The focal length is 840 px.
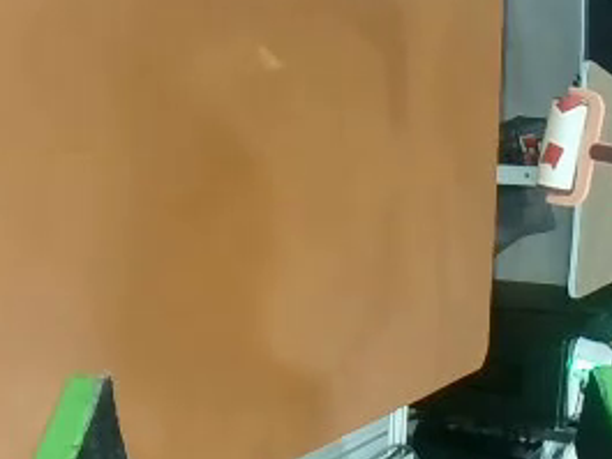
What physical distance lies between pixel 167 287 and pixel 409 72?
17.83 inches

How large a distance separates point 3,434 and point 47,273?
106 millimetres

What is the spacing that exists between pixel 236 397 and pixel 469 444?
179.1 cm

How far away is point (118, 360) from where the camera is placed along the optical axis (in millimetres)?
574

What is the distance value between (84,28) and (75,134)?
2.73 inches

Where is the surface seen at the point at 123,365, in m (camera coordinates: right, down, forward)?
(-0.129, 0.097, 0.580)

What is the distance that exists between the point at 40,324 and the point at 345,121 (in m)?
0.411

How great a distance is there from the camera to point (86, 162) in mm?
536

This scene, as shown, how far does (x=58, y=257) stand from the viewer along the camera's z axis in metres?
0.521

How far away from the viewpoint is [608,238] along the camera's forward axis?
2.237 metres

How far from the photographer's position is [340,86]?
2.645ft

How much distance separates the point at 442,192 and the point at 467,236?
112mm

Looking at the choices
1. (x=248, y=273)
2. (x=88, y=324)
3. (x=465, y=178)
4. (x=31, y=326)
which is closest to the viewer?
(x=31, y=326)

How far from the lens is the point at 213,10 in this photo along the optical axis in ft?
2.076

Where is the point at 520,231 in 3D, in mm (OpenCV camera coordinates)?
(611, 11, 2335)

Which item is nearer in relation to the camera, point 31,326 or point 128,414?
point 31,326

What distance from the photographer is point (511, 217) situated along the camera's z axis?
2.348 meters

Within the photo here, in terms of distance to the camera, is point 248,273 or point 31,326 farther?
point 248,273

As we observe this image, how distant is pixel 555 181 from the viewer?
3.034 ft

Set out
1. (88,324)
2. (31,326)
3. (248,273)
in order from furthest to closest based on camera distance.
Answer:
(248,273) > (88,324) > (31,326)

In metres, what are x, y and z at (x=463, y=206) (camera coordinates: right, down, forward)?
(0.211, -0.030, 1.112)

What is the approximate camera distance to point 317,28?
0.765m
